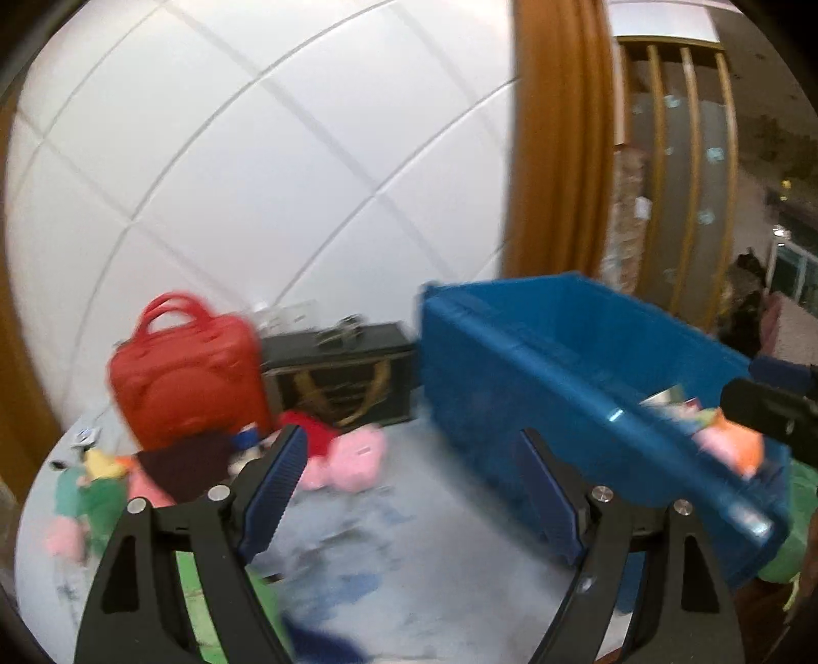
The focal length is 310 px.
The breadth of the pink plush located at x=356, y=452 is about 8 centimetres.
